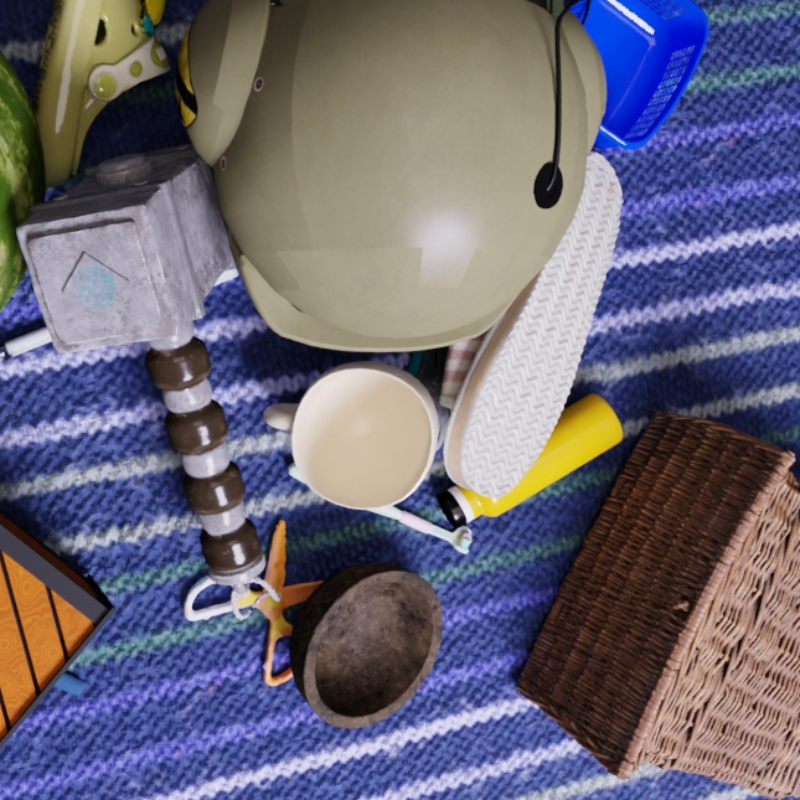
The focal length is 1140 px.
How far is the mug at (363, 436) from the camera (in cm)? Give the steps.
Edges: (268, 424), (439, 424)
Real size across the view ≈ 11.9 cm
Apparent size = 439 − 268 = 171 px
Depth = focal length × real size / apparent size = 1140 × 11.9 / 171 = 79.3 cm
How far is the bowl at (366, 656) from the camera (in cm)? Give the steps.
Edges: (366, 563), (366, 725)
Real size across the view ≈ 11.7 cm
Apparent size = 725 − 563 = 162 px
Depth = focal length × real size / apparent size = 1140 × 11.7 / 162 = 82.3 cm
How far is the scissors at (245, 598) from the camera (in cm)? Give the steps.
Edges: (184, 609), (286, 532)
Real size across the view ≈ 9.4 cm
Apparent size = √((286 − 184)² + (609 − 532)²) = 128 px
Depth = focal length × real size / apparent size = 1140 × 9.4 / 128 = 83.7 cm
